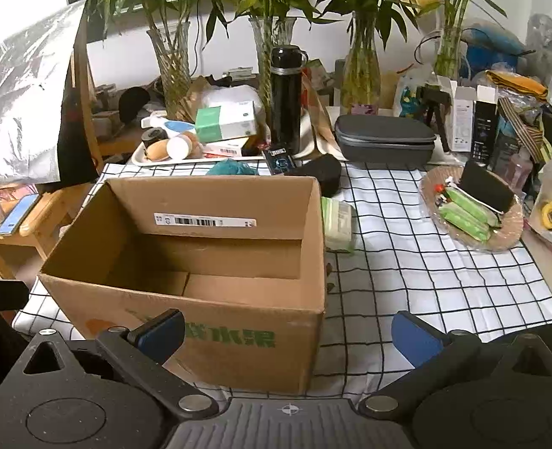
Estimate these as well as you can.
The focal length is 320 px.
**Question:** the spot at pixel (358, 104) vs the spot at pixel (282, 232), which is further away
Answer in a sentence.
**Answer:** The farther one is the spot at pixel (358, 104).

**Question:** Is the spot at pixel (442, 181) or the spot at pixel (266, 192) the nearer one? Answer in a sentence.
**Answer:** The nearer one is the spot at pixel (266, 192).

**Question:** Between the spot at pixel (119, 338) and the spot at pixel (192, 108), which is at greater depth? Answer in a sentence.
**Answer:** The spot at pixel (192, 108) is further away.

